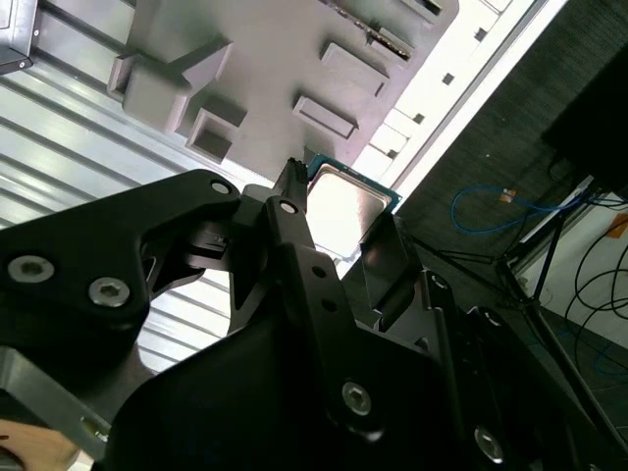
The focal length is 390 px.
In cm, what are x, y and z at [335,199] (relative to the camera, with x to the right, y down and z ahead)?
(0.9, -1.3, 16.0)

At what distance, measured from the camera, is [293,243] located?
96 millimetres

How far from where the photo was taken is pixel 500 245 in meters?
1.44

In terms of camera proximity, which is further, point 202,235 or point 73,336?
point 202,235

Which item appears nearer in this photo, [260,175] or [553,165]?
[260,175]

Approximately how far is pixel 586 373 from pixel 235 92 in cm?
205.8

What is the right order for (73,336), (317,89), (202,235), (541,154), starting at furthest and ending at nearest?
1. (541,154)
2. (317,89)
3. (202,235)
4. (73,336)

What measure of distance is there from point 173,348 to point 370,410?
1.710 feet

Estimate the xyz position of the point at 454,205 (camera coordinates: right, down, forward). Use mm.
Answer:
(497, -94, 1361)

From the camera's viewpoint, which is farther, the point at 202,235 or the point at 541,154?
the point at 541,154

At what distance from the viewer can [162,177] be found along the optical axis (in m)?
0.39

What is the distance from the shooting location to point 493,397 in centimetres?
8.1

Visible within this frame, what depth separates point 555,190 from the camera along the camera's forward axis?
132.1cm

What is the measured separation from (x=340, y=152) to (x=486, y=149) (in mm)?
1047

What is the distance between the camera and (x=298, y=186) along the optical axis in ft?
0.46

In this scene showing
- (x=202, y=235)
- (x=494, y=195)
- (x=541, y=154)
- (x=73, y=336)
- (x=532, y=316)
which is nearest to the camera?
(x=73, y=336)

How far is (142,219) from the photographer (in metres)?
0.09

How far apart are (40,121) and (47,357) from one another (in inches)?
15.14

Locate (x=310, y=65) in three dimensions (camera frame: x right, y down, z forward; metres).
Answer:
(-0.002, -0.138, 0.320)

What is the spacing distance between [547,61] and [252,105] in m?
1.11

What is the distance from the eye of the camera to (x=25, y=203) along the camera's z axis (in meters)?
0.41

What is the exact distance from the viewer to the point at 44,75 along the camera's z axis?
1.106 feet

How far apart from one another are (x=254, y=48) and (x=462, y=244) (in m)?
1.31
